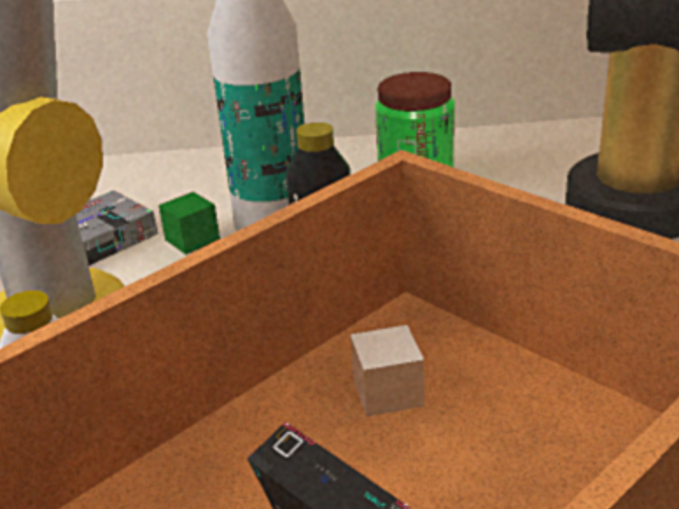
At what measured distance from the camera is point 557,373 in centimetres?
61.6

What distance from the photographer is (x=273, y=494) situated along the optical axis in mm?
459

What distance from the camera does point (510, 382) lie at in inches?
24.03

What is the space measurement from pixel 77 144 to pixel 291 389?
226 millimetres

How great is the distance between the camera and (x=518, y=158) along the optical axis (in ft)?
3.03

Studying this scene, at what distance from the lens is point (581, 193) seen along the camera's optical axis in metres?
0.78

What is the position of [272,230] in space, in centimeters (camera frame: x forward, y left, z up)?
(58.1, 4.5, 1.6)

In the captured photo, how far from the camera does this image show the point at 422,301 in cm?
70.1

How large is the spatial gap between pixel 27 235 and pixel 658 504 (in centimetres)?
43.6

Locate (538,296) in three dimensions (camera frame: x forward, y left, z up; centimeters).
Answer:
(61.2, -13.6, -2.9)

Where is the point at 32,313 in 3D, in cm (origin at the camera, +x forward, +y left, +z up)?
(52.8, 18.8, -3.6)

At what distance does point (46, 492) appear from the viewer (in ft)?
1.70

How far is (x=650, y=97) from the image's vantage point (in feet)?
2.37

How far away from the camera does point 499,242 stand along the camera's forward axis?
617mm
